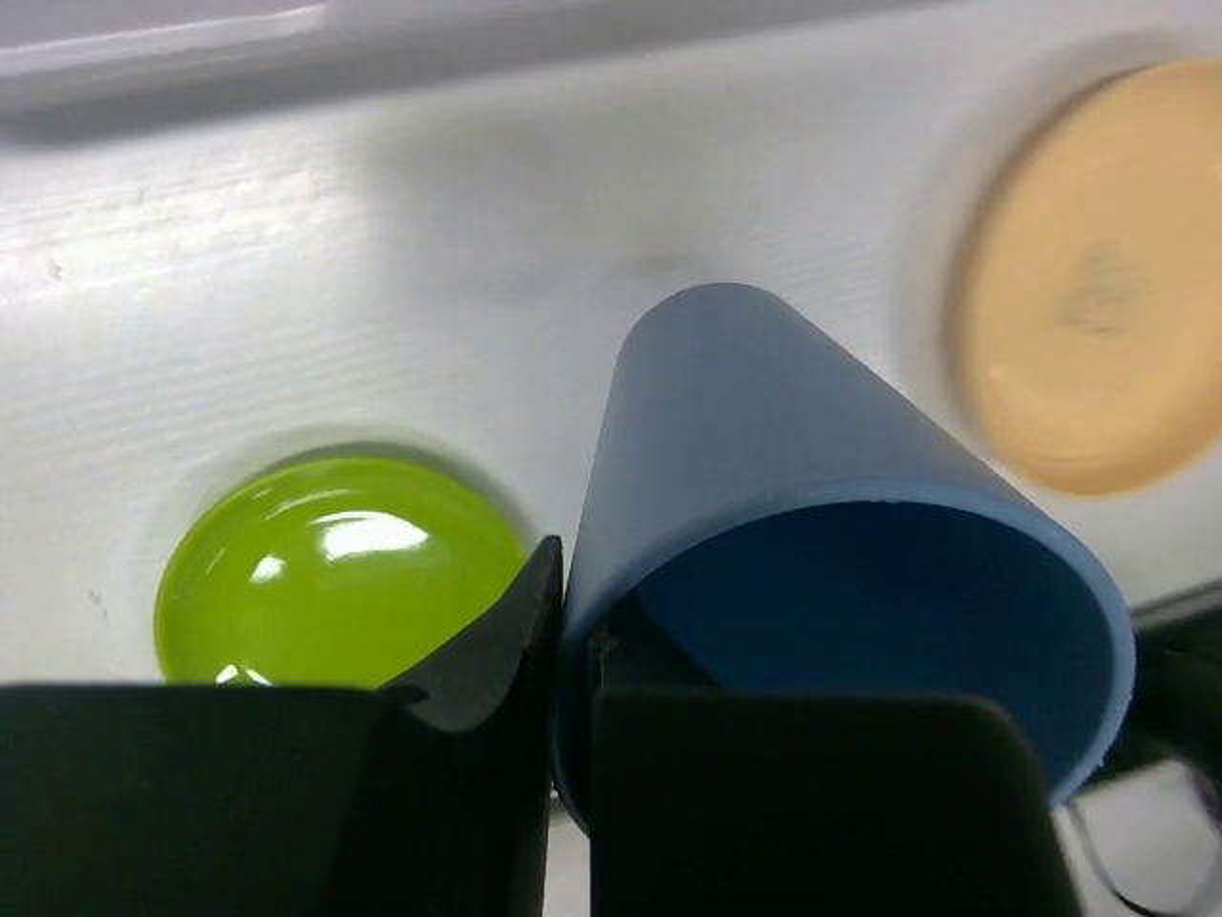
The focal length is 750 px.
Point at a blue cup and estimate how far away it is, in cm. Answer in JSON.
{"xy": [799, 526], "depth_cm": 18.9}
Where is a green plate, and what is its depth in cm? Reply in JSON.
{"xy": [333, 572], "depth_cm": 30.3}
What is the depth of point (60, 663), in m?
0.294
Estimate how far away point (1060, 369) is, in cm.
36.3
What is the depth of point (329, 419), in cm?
28.8
